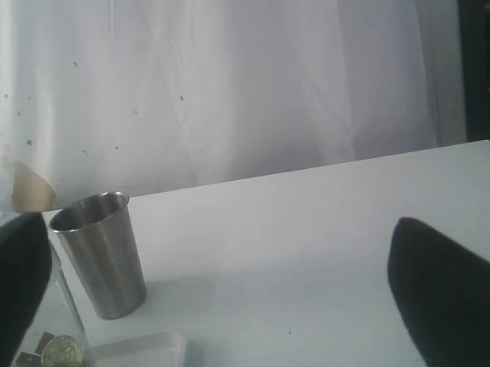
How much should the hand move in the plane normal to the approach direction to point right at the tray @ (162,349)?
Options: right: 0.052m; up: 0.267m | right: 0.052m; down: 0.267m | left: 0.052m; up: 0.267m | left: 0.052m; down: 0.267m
left: 0.052m; down: 0.267m
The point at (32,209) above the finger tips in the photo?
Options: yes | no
yes
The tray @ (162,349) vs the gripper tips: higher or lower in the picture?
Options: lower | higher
lower
